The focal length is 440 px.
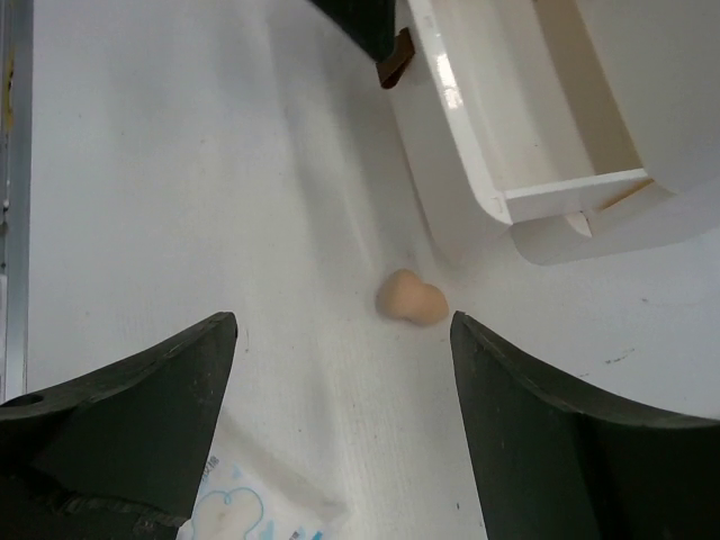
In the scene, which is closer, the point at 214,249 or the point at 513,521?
the point at 513,521

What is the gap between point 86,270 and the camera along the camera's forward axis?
13.00 inches

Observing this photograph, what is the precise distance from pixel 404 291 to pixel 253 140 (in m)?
0.187

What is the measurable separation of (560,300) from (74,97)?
17.88 inches

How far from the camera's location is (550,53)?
347 mm

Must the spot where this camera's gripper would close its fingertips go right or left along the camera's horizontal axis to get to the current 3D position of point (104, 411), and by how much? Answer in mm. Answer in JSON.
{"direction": "left", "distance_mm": 38}

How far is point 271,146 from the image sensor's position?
0.383m

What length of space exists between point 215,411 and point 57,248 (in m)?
0.277

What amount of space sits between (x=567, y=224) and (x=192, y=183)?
0.949 feet

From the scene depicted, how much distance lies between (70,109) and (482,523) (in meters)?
0.468

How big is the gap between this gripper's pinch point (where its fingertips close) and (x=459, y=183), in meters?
0.140

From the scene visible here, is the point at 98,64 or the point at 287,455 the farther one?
the point at 98,64

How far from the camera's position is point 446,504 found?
0.335 meters

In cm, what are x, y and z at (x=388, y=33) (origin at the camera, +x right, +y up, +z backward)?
(1.4, 11.8, -21.2)

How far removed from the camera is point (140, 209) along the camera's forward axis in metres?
0.349

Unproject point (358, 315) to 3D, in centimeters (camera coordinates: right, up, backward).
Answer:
(-0.2, -3.2, -36.0)

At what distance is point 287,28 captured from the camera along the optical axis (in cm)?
41.8

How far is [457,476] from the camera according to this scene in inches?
13.47

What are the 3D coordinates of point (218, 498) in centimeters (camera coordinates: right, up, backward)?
(-8.8, -13.8, -27.1)

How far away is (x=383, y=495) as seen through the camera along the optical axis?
0.329 meters

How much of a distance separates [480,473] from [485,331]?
38 mm

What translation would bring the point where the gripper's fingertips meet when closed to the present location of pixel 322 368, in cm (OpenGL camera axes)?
(-2.3, -5.5, -19.5)

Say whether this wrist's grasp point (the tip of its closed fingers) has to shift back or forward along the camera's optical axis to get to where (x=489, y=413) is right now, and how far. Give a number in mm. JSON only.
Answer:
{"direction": "back", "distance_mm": 42}

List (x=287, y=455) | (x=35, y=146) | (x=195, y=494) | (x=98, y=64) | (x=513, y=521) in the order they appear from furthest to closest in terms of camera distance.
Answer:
(x=98, y=64) → (x=35, y=146) → (x=287, y=455) → (x=195, y=494) → (x=513, y=521)

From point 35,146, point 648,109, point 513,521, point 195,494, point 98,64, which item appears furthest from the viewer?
point 98,64

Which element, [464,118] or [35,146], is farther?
[35,146]

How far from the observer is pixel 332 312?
1.170ft
